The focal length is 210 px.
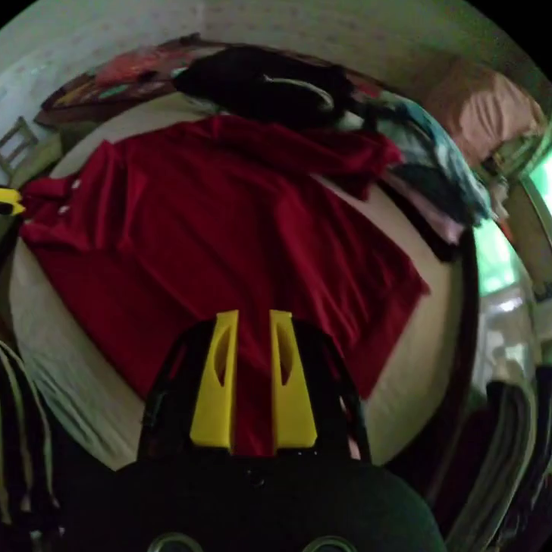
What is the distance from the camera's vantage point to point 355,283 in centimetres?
29.5

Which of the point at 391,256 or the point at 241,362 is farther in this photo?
the point at 391,256

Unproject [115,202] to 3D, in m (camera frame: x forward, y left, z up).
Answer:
(0.283, 0.254, 0.133)

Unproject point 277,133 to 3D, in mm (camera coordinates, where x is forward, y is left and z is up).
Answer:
(348, -8, 256)

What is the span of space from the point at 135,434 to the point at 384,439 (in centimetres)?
33.2

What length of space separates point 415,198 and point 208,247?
0.406 m

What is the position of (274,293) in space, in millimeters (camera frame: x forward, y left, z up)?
(268, 1, -22)

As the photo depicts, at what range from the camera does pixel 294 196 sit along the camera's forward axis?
33.6 centimetres

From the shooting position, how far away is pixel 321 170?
34.0cm

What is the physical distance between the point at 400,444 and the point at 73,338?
1.629 feet

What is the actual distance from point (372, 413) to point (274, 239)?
27.1 centimetres

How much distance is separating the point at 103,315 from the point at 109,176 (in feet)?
0.854

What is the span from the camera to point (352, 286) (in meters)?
0.292

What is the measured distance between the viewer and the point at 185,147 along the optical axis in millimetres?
355

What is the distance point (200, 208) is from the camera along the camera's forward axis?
30.0cm

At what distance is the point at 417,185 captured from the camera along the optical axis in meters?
0.358

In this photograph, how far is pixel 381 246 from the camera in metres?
0.323

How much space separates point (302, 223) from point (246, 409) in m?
0.262

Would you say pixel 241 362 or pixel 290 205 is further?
pixel 290 205

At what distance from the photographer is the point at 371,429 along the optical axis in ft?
0.733
